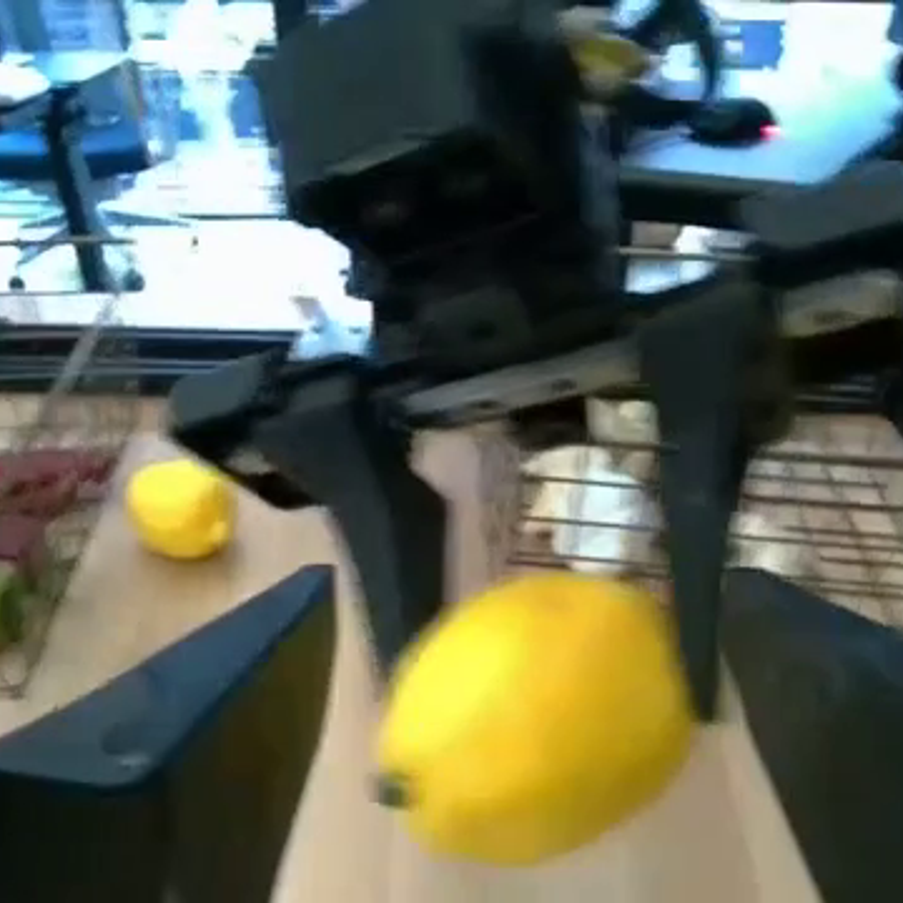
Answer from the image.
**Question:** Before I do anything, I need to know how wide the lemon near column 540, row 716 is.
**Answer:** 6.0 centimeters

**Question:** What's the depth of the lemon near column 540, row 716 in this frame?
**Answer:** Approximately 14.2 centimeters.

